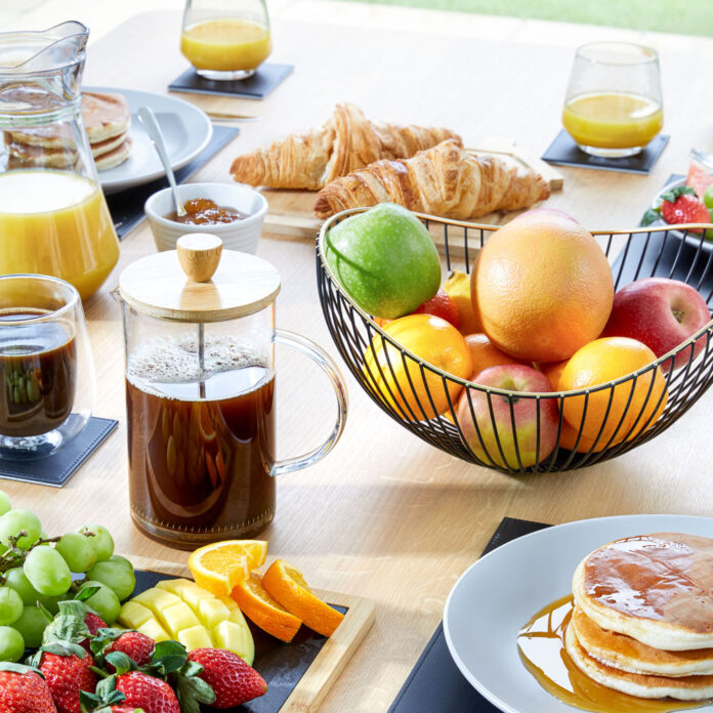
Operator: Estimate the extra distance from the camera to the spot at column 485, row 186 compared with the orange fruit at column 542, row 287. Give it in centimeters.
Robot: 39.6
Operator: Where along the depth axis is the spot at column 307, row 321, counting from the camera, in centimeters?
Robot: 132.9
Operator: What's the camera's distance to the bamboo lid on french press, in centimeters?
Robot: 101.0
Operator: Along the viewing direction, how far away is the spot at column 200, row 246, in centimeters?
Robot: 100.0
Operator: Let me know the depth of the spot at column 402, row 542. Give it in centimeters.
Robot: 108.8
